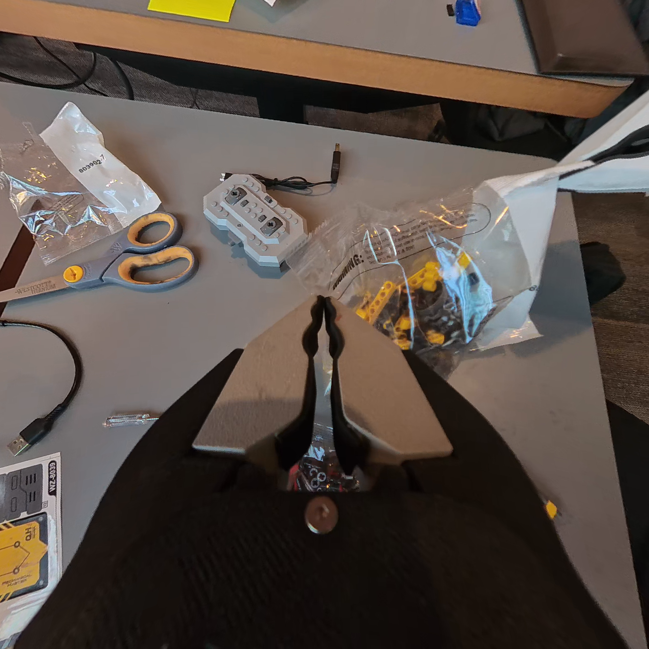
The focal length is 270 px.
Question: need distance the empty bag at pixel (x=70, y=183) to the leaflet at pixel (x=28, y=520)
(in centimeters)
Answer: ~29.6 centimeters

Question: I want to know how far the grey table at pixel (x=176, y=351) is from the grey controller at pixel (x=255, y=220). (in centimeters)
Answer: ~14.3 centimeters

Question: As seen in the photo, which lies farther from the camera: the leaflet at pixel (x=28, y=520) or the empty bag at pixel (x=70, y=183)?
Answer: the empty bag

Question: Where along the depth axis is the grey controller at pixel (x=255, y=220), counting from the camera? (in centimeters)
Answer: ~25.6 centimeters

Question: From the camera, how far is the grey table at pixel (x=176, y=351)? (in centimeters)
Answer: ~25.5 centimeters

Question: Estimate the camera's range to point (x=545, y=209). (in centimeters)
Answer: ~16.0 centimeters

